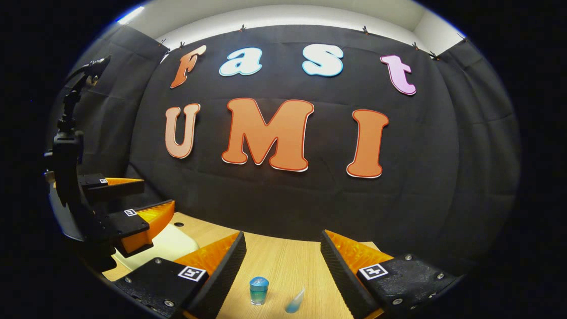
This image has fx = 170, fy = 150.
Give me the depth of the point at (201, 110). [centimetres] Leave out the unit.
64.8
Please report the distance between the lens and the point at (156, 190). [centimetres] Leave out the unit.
68.2
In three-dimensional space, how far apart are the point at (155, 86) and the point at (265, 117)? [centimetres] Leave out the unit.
91.1
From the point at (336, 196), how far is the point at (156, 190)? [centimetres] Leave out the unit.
91.4
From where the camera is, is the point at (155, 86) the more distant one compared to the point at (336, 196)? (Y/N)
Y
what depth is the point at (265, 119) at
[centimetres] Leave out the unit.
59.9
